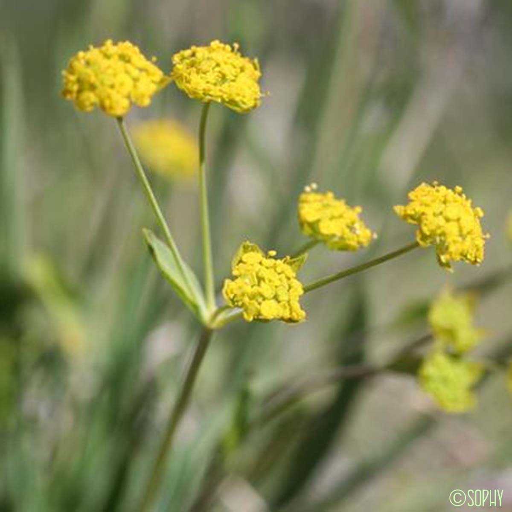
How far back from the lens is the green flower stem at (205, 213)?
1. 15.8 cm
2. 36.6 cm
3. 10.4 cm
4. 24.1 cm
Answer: 1
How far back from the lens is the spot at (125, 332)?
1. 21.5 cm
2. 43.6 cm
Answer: 1
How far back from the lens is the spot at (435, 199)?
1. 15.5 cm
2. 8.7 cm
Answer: 1
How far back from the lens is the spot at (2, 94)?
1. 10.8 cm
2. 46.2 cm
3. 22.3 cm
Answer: 3
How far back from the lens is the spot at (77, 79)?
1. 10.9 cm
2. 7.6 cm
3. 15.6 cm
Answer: 3
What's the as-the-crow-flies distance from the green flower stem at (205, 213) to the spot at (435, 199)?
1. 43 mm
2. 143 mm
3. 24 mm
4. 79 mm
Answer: 3
